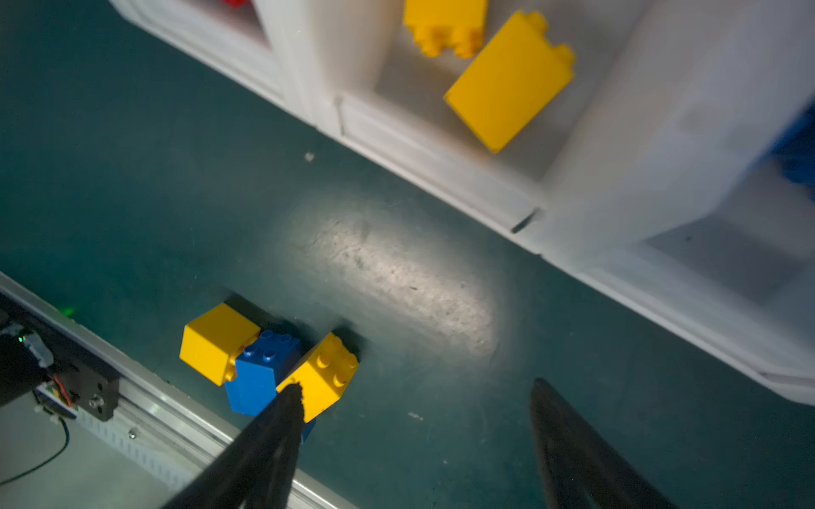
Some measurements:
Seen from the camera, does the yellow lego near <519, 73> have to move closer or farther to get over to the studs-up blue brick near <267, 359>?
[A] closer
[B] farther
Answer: B
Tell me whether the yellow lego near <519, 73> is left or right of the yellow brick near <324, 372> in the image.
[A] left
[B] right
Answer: B
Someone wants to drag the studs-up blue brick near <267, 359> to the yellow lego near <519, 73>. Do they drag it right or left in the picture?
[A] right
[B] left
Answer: A
